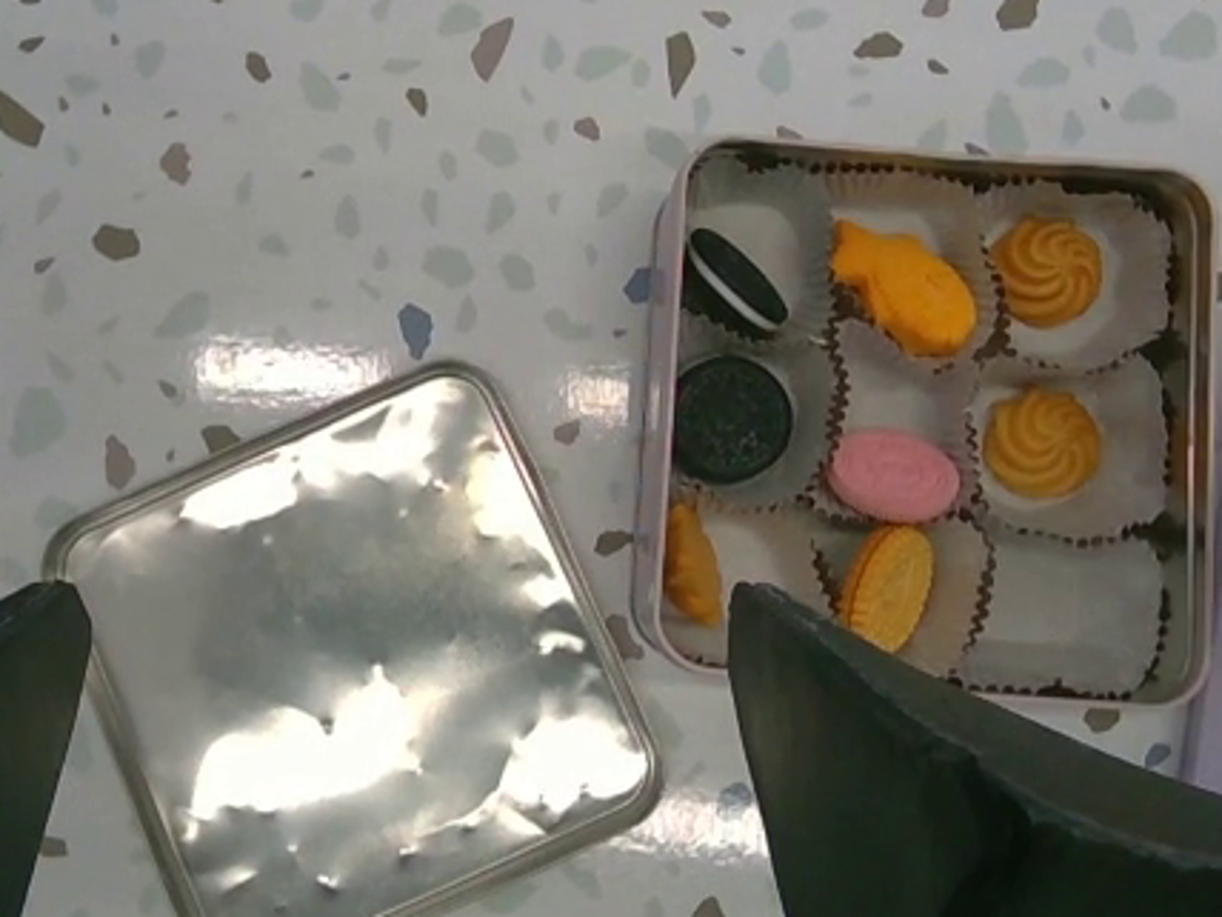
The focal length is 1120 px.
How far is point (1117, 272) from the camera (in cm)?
41.2
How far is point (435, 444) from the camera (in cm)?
42.4
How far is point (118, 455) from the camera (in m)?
0.428
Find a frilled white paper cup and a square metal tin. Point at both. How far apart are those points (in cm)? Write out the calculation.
Frilled white paper cup: pixel (1069, 627), depth ≈ 40.1 cm
Square metal tin: pixel (361, 689), depth ≈ 41.6 cm
Gap across the image ≈ 25.9 cm
Depth gap = 41.6 − 40.1 = 1.5 cm
Distance = √(gap across the image² + depth gap²) = √(25.9² + 1.5²) = 25.9 cm
